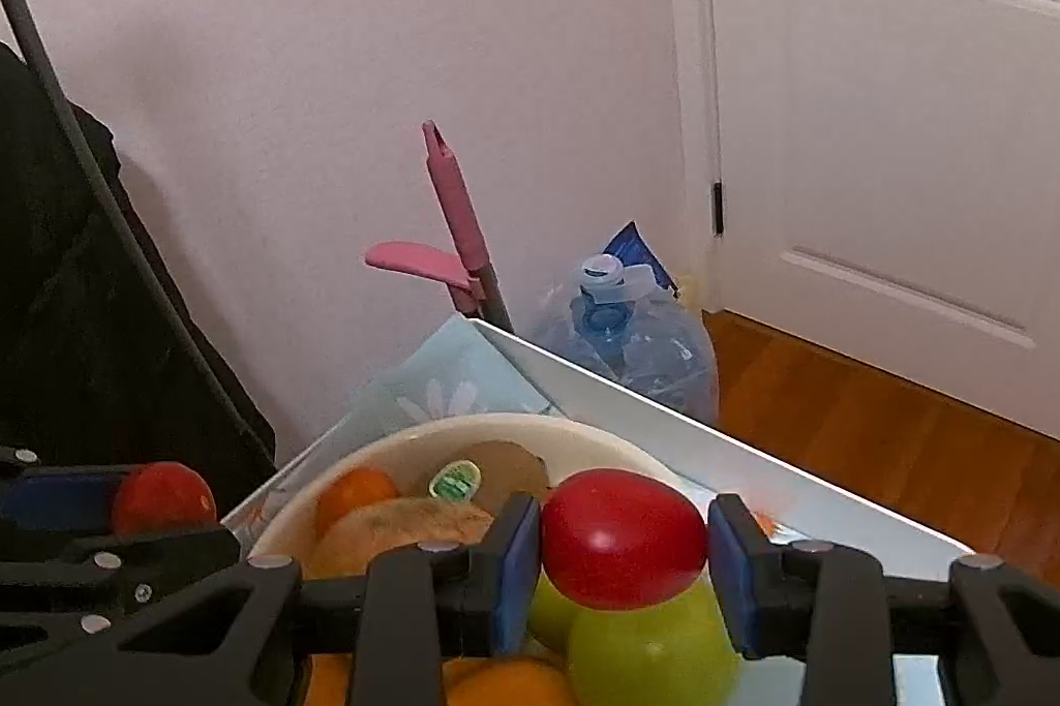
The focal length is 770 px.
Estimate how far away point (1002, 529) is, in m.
1.132
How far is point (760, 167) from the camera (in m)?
1.329
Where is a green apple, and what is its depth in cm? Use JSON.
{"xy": [639, 666], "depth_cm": 20.8}
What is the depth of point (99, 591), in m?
0.132
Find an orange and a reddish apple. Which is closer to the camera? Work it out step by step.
Orange: pixel (513, 688), depth ≈ 22.3 cm
Reddish apple: pixel (622, 540), depth ≈ 13.1 cm
Compare the depths: 13.1 < 22.3
Answer: reddish apple
